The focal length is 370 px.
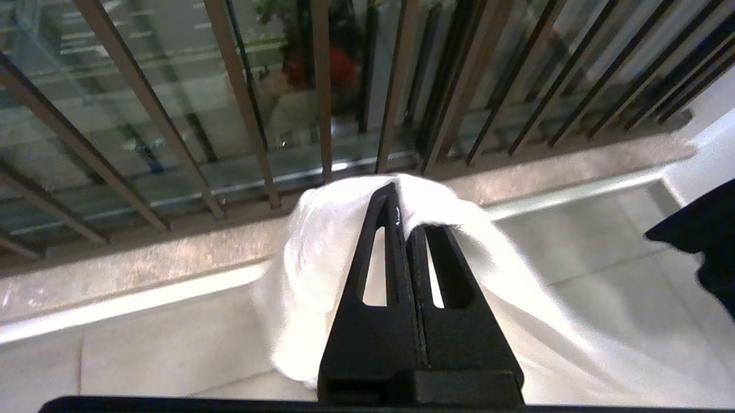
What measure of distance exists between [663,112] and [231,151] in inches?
46.41

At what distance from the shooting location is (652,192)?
1.389m

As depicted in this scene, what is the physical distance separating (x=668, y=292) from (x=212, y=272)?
1.436m

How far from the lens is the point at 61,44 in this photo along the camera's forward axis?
0.450 metres

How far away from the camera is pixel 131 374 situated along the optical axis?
1.009 meters

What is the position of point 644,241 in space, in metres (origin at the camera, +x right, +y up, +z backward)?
(0.989, -0.109, -1.320)

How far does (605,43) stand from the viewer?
741 mm

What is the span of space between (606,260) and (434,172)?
2.554 feet

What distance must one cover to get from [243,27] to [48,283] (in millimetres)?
762

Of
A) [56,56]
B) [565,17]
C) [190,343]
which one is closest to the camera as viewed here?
[56,56]

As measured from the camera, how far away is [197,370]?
1.029 meters

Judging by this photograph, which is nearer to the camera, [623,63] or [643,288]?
[623,63]

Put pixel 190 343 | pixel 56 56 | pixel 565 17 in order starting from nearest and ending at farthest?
1. pixel 56 56
2. pixel 565 17
3. pixel 190 343

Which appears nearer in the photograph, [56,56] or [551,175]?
[56,56]

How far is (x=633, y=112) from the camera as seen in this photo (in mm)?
1016

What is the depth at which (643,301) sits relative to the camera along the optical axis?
1.225 m

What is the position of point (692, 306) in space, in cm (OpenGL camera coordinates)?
(108.0, -32.0, -122.7)

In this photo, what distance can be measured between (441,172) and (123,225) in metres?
0.755

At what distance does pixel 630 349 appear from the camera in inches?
45.19

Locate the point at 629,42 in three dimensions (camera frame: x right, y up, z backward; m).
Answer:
(0.530, 0.342, -0.748)

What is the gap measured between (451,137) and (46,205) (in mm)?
811

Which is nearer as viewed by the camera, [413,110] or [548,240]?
[413,110]

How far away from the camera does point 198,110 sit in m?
0.605
